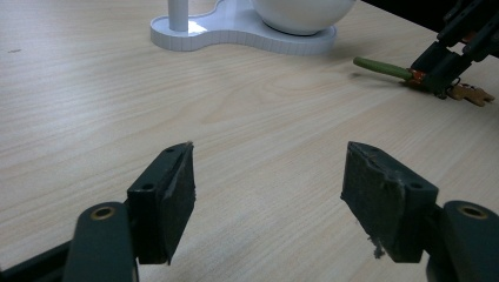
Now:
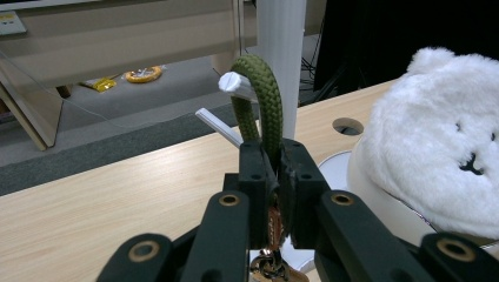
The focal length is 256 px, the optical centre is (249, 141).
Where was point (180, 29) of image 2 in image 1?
out of view
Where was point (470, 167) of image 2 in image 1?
out of view
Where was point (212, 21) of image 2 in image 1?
out of view
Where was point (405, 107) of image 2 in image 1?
out of view
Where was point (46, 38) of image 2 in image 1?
out of view
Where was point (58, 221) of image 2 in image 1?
out of view
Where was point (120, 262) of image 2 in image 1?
on the gripper
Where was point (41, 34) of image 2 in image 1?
out of view
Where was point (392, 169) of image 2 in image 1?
out of view
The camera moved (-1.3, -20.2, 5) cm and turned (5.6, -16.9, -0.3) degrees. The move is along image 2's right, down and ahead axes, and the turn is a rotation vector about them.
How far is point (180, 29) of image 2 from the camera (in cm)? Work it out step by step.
Match in image 1: out of view, so can't triangulate
Depth ≈ 145.6 cm
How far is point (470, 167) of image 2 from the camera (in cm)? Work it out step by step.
Match in image 1: out of view, so can't triangulate
Depth ≈ 19.0 cm
